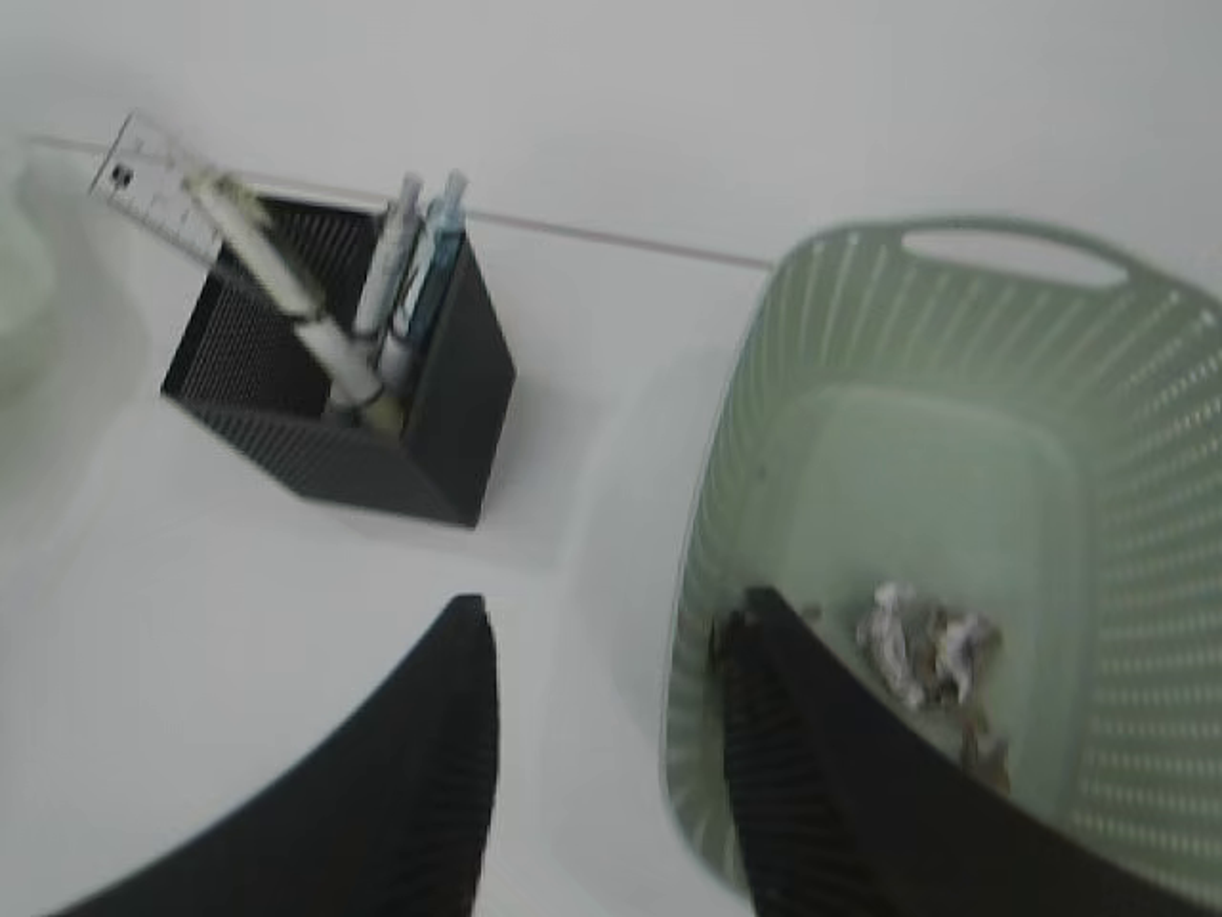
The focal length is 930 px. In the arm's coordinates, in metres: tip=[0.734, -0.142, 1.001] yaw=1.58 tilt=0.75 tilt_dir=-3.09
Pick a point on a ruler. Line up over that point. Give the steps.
Ruler: pixel (163, 191)
Going straight down, the gripper lands at: (620, 696)
Error right in the image ≈ -0.121 m
Error up in the image ≈ 0.128 m
Image right, in the arm's axes = (cos(yaw), sin(yaw)) = (cos(1.58), sin(1.58)) = (-0.009, 1.000)
Image up, in the arm's axes = (-sin(yaw), cos(yaw)) = (-1.000, -0.009)
Move = error right * image right + error up * image up = -0.121 * (-0.009, 1.000) + 0.128 * (-1.000, -0.009) = (-0.127, -0.122) m
New position = tip + move = (0.734, -0.142) + (-0.127, -0.122) = (0.607, -0.264) m
Distance to move = sqrt((-0.127)^2 + (-0.122)^2) = 0.176 m
Lined up already (within 0.02 m)? 0.176 >= 0.02, so no
